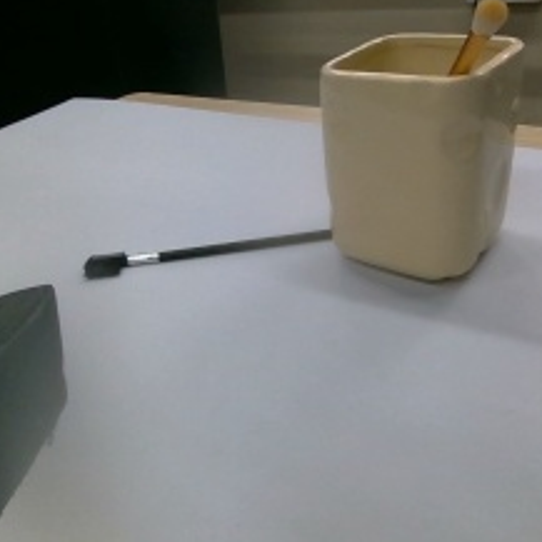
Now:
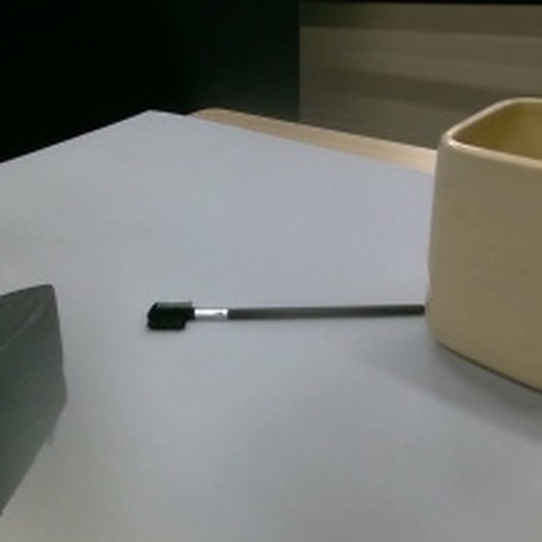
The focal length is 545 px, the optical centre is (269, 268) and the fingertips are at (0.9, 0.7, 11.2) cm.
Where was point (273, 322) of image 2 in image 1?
[200, 259]
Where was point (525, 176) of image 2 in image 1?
[387, 88]
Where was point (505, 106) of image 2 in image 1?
[379, 42]
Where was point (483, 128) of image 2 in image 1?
[361, 61]
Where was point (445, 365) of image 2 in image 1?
[354, 274]
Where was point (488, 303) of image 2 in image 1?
[377, 210]
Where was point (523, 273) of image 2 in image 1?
[399, 176]
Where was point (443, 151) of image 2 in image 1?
[324, 80]
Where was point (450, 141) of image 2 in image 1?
[330, 70]
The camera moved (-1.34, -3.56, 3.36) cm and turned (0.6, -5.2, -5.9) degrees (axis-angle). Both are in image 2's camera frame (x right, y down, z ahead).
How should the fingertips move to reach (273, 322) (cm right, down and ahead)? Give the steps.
Same point in image 1: (200, 259)
Lens distortion: small
Corrected for the turn = (200, 259) rotated by (-0.6, 5.2, 5.9) degrees = (251, 260)
Parallax in y = 260 - 322 = -62 px
Pixels from centre = 260 - 268 = -8 px
Depth = (focal length · move down - pixels from centre · move ahead) / parallax = (545 · (-3.56) - (-8) · 3.36) / (-62) = (-1940.2 - (-26.88)) / (-62) = -1913.32 / (-62) = 30.9 cm
Right of the camera = (x - centre x) · depth / focal length = (273 - 269) · 30.9 / 545 = 0.2 cm
Down from the camera = (y - centre y) · depth / focal length = (322 - 268) · 30.9 / 545 = 3.1 cm
Offset = (right, down, depth) - fingertips = (0.2, 3.1, 30.9) - (0.9, 0.7, 11.2) = (-0.7, 2.4, 19.7) cm
Between the fingers? no
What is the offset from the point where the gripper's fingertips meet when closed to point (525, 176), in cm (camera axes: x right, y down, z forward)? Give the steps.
Same point in image 1: (387, 88)
Lens distortion: small
Corrected for the turn = (387, 88) rotated by (-0.6, 5.2, 5.9) degrees = (458, 106)
Parallax in y = 106 - 176 = -70 px
Pixels from centre = 106 - 268 = -162 px
Depth = (focal length · move down - pixels from centre · move ahead) / parallax = (545 · (-3.56) - (-162) · 3.36) / (-70) = (-1940.2 - (-544.32)) / (-70) = -1395.88 / (-70) = 19.9 cm
Right of the camera = (x - centre x) · depth / focal length = (525 - 269) · 19.9 / 545 = 9.3 cm
Down from the camera = (y - centre y) · depth / focal length = (176 - 268) · 19.9 / 545 = -3.4 cm
Offset = (right, down, depth) - fingertips = (9.3, -3.4, 19.9) - (0.9, 0.7, 11.2) = (8.4, -4.1, 8.7) cm
Between the fingers? no
